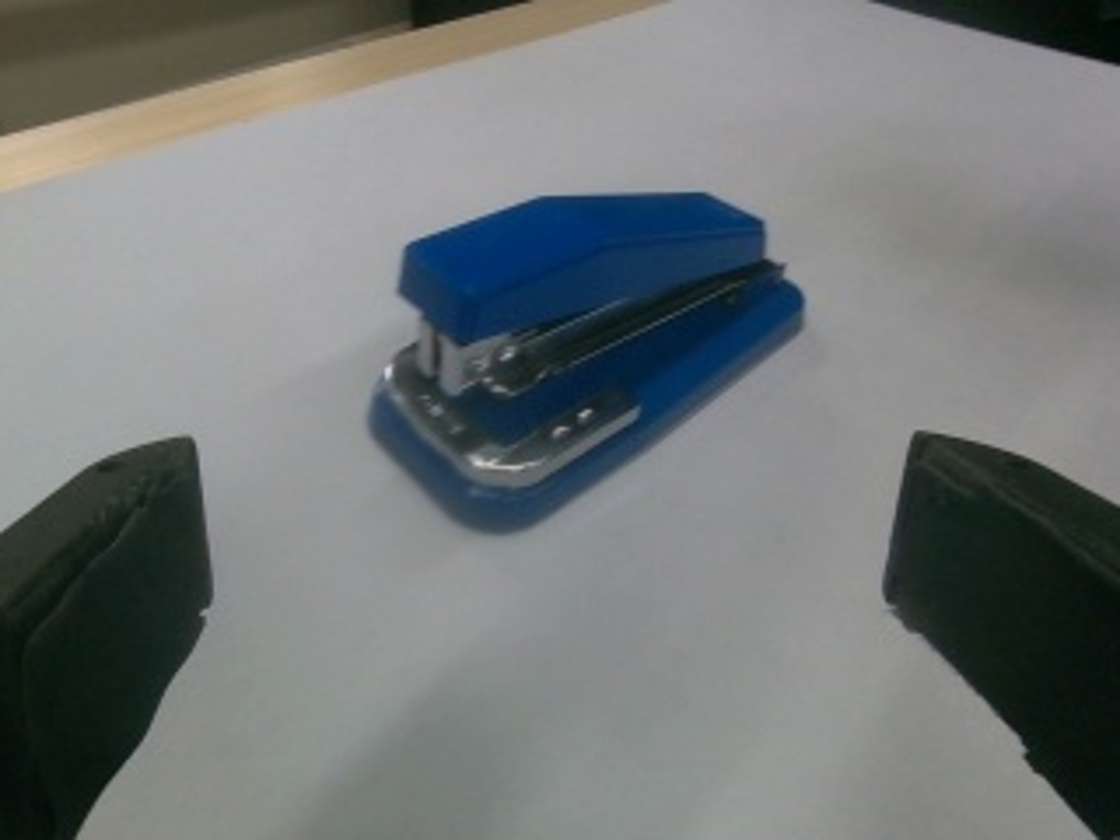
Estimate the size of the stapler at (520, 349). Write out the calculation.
Physical size: about 11.5 cm
Opposite edges: (386, 443), (728, 206)
Apparent size = sqrt((728 - 386)^2 + (443 - 206)^2) = 416 px
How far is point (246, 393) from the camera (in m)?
0.209
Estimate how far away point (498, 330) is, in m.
0.158
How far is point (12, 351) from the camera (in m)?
0.218
